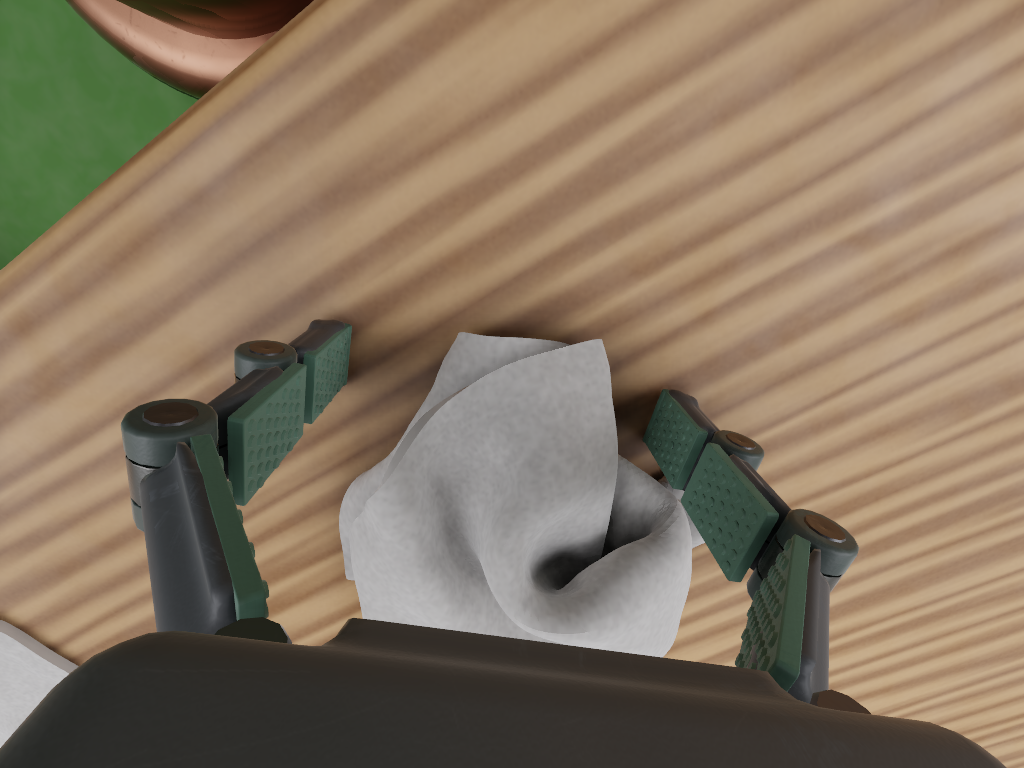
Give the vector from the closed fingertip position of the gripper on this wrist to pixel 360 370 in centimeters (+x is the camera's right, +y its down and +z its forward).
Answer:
(-5.6, -0.9, 0.3)

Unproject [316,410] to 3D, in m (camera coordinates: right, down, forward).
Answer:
(-0.062, 0.008, 0.144)

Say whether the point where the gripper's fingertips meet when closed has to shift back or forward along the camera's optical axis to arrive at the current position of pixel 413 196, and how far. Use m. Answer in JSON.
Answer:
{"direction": "back", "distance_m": 0.021}

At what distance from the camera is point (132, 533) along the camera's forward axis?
20.2 cm

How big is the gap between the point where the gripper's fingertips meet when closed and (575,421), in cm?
3.5

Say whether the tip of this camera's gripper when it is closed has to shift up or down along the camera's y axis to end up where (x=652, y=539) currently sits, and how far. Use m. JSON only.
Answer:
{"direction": "down", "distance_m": 0.050}

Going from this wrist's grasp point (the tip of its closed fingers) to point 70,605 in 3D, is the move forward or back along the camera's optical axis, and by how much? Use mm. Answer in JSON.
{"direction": "forward", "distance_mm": 49}

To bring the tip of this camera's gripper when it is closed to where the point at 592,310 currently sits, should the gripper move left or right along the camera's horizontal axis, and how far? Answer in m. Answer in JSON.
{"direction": "right", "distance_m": 0.031}

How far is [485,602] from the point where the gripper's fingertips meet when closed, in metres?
0.08

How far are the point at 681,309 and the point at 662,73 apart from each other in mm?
75

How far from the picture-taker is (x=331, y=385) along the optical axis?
0.509 feet

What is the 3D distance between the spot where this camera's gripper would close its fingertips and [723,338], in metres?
0.09

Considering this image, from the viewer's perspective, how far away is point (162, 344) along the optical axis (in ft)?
0.55

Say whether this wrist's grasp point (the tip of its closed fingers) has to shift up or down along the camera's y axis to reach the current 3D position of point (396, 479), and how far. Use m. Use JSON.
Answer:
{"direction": "down", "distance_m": 0.026}

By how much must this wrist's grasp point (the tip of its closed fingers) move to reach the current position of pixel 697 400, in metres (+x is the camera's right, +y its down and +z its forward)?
(0.077, 0.003, 0.013)

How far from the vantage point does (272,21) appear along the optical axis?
1.769 feet

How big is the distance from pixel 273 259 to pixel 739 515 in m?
0.17

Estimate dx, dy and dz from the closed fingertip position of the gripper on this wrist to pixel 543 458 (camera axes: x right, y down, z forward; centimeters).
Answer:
(1.1, 1.9, -3.1)

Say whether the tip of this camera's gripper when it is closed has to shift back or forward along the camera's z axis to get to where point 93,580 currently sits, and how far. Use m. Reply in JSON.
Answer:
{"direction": "forward", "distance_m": 0.043}
